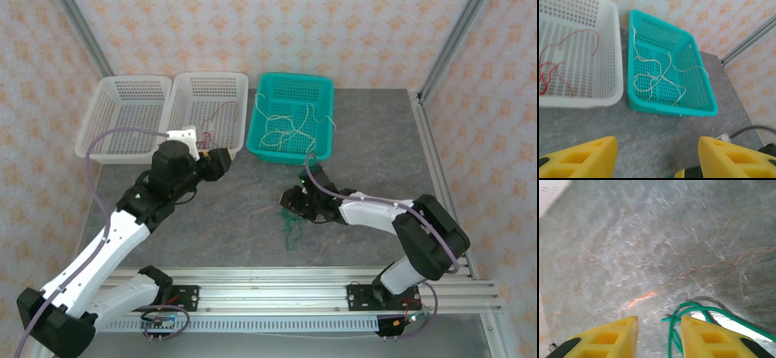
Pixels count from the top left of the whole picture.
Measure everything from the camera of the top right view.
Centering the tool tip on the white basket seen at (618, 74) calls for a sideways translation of 8 cm left.
